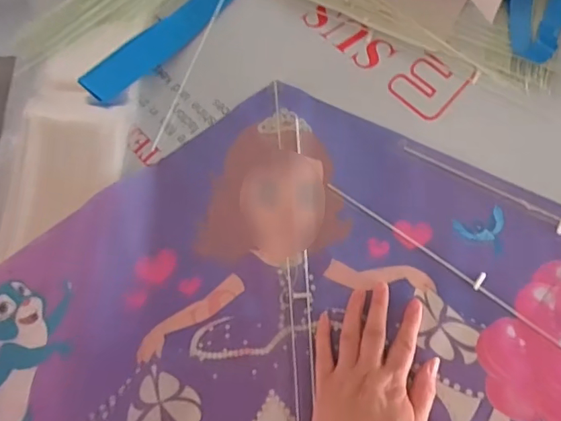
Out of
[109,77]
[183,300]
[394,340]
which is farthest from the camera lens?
[109,77]

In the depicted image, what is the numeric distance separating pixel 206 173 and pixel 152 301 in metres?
0.140

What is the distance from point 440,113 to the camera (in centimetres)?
52.4

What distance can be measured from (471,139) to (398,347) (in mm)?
230

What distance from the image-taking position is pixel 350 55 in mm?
555

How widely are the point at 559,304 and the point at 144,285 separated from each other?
0.401 meters

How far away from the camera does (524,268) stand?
0.468m

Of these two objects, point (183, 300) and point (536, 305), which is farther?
point (183, 300)

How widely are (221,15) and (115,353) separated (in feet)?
1.264

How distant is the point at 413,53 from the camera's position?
1.779 ft

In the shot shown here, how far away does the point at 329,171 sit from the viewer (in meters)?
0.522

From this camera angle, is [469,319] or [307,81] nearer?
[469,319]

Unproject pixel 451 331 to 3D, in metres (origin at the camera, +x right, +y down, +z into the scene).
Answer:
(0.161, 0.113, 0.467)

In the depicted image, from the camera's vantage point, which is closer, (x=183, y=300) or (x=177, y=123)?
(x=183, y=300)

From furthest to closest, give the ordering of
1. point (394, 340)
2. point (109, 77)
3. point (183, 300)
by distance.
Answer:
point (109, 77)
point (183, 300)
point (394, 340)

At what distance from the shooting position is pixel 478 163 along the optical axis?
20.08 inches

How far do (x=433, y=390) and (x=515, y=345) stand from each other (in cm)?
8.8

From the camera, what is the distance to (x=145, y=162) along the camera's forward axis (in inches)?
21.95

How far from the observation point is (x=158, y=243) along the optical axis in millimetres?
531

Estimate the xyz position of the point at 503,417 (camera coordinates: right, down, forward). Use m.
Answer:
(0.197, 0.182, 0.441)

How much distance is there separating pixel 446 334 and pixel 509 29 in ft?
1.100

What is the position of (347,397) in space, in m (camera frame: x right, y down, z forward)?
(0.058, 0.158, 0.439)

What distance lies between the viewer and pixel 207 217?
53.3cm
